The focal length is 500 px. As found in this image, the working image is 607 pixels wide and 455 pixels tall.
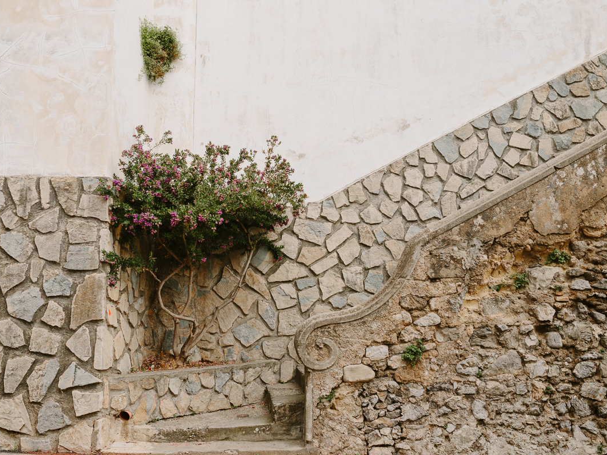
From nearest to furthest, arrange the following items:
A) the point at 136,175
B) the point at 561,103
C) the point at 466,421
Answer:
the point at 466,421, the point at 136,175, the point at 561,103

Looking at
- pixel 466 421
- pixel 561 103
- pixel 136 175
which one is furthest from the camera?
pixel 561 103

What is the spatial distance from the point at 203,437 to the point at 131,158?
2.63 m

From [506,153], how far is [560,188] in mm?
2096

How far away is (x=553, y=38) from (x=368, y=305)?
4468 millimetres

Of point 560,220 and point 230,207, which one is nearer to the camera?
point 560,220

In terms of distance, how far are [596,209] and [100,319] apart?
4.24m

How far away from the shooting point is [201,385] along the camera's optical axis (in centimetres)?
486

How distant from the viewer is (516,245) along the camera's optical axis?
13.1 ft

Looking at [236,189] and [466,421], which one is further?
[236,189]

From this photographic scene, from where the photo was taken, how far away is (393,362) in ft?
12.8

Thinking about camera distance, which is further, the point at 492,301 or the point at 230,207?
the point at 230,207

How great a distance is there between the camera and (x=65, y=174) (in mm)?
4468

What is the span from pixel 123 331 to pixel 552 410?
12.4 ft

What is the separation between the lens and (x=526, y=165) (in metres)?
5.95

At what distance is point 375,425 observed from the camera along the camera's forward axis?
3.86m

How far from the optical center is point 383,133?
233 inches

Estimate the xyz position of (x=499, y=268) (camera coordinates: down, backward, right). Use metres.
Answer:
(0.33, -4.03, 1.59)

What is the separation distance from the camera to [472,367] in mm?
3909

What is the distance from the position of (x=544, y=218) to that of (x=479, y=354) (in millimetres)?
1201

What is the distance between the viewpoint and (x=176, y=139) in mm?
5738

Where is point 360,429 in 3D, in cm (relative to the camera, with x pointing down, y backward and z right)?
(157, -386, 45)

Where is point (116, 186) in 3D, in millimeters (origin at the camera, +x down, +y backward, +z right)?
(-365, -4458, -1677)
